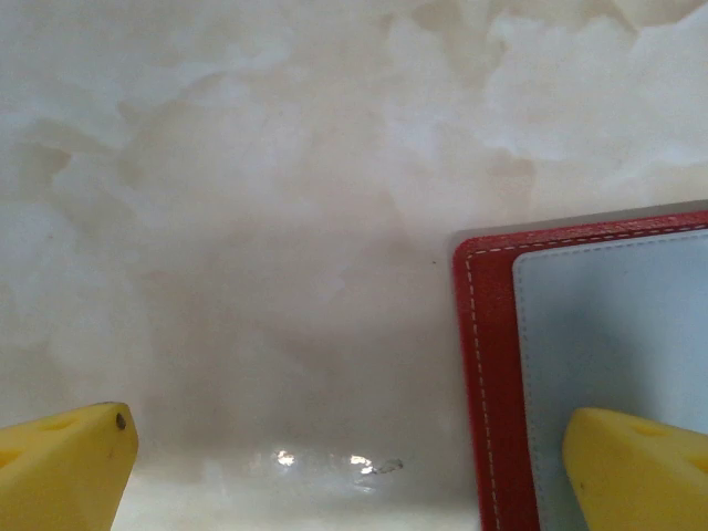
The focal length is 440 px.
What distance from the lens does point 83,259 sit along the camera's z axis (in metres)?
0.10

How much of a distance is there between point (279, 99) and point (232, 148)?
15 millimetres

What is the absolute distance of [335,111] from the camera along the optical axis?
96 mm

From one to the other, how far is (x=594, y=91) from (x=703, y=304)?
0.166 feet

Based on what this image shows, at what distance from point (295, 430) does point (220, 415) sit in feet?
0.06

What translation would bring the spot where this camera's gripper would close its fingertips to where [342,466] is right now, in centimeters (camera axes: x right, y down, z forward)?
(-0.2, 1.3, 1.0)

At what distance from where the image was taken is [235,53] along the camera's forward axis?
97 millimetres

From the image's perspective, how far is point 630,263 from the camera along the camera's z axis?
0.302 feet

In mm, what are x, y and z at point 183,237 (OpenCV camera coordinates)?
(-38, -7, 102)

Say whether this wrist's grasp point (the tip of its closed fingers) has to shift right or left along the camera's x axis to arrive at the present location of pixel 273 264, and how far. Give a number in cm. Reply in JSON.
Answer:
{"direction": "left", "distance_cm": 1.8}

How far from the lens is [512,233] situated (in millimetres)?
96

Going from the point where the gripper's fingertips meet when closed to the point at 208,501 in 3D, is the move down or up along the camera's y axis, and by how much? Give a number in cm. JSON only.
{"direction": "down", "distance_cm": 2.4}

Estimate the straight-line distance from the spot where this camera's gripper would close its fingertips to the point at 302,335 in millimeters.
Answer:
23

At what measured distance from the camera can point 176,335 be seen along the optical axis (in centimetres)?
10.4

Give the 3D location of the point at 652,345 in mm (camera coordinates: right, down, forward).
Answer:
(66, 17, 93)

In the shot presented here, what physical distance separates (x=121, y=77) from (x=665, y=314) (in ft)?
0.43

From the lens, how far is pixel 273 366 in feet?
0.34

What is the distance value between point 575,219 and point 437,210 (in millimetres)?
30

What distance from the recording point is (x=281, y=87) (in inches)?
3.81

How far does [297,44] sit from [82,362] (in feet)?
0.30

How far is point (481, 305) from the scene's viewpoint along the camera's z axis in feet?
0.32

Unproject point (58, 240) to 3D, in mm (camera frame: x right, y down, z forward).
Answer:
(-70, -7, 104)
